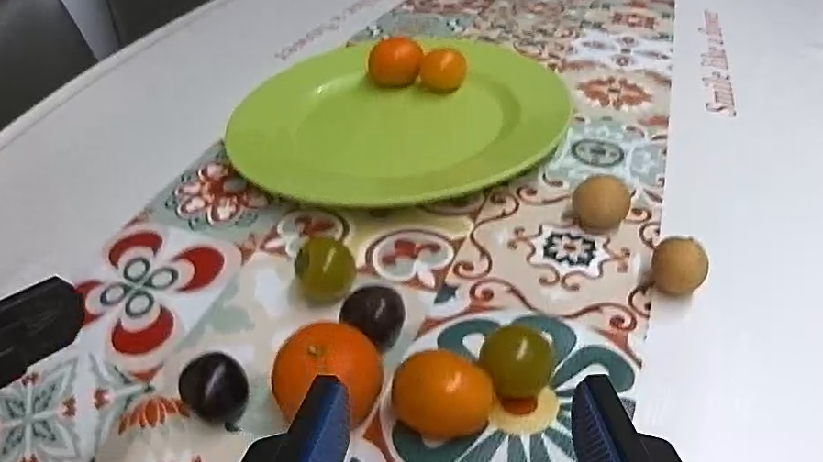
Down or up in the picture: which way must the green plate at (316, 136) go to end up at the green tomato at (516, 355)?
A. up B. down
B
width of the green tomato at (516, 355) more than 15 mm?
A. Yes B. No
A
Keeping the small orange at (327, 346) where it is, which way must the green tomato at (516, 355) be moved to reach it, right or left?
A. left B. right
A
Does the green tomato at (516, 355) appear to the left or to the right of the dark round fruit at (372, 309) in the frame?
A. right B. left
A
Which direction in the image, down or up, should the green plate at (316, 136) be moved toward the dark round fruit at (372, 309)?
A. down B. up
A
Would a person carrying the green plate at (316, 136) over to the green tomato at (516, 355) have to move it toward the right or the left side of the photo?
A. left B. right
B
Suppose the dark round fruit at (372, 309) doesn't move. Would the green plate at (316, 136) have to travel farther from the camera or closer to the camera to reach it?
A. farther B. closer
B
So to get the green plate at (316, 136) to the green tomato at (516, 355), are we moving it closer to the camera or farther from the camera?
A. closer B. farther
A
